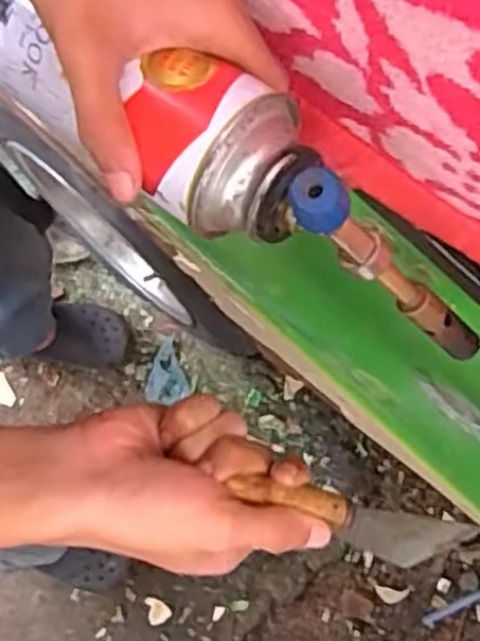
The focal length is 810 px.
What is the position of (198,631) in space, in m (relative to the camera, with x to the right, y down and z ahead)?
(-0.064, 0.472, 1.247)

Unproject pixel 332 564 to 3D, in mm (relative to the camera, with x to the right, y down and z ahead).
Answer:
(143, 380, 1287)

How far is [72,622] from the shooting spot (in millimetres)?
1240

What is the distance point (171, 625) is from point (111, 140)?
3.531ft

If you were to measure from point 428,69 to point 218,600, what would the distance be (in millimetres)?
1098

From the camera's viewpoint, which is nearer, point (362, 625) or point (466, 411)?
point (466, 411)

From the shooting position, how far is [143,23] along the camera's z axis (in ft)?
1.01

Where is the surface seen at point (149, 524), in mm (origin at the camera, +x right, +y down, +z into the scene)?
(-38, 86, 346)

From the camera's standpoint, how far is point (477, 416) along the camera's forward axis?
0.50 meters

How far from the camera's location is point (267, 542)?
0.37 metres

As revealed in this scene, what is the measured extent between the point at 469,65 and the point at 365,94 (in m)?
0.06

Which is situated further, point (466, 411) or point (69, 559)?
point (69, 559)

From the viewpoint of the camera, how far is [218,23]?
0.31 meters

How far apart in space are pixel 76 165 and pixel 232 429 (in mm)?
524

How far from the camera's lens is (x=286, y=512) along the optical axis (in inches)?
14.87

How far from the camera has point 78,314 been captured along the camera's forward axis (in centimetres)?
130.3

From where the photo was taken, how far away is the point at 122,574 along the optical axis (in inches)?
48.99

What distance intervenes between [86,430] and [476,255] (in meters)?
0.19

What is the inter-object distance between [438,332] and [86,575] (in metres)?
0.99

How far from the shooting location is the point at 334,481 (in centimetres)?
129.8
